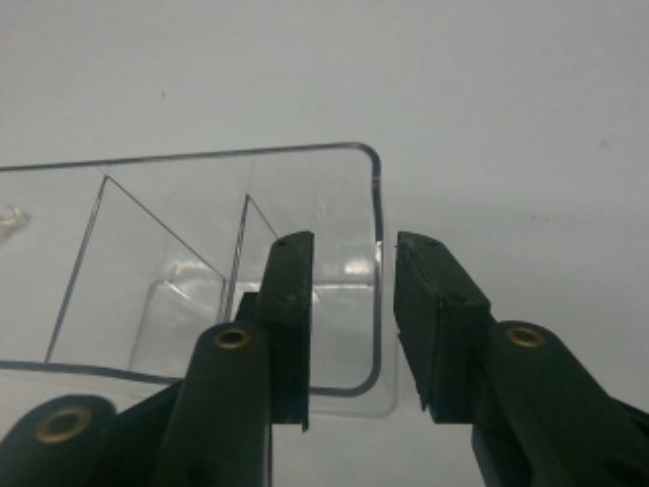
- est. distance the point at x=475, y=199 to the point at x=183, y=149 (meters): 0.176
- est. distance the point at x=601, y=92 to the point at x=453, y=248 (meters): 0.118
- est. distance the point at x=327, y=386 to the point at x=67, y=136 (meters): 0.253
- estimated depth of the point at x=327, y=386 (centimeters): 19.5
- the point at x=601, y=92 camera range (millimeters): 232
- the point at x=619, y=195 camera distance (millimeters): 206
